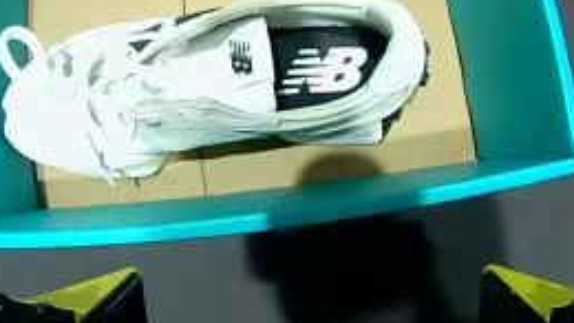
<question>Would you mind estimating how wide the white shoe located at (215, 74) is?</question>
<answer>About 0.075 metres.</answer>
<question>What depth does the camera see the white shoe located at (215, 74) at?</question>
<answer>About 0.251 metres.</answer>
